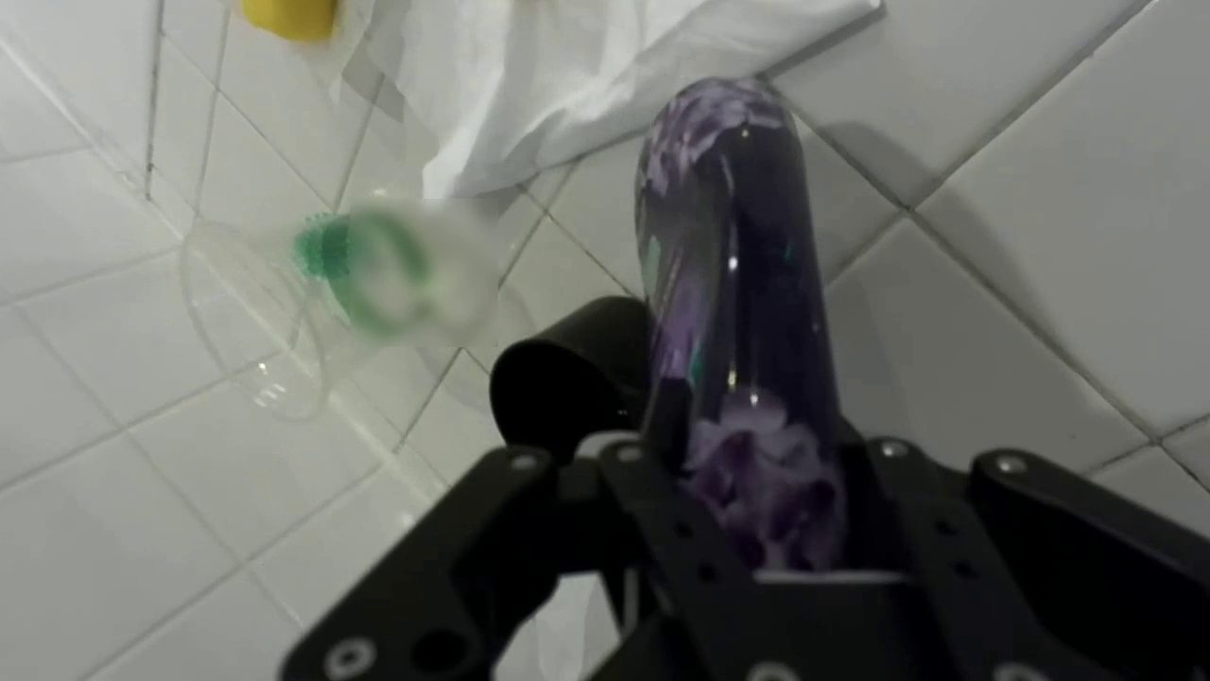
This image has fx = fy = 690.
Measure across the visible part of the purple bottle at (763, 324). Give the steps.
Physical span ≈ 3.9 cm
Edge pixels: (653, 333), (825, 320)
Apparent span = sqrt((825 - 653)^2 + (333 - 320)^2) = 172 px
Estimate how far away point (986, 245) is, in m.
0.235
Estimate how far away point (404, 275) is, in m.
0.335
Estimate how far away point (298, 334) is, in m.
0.502
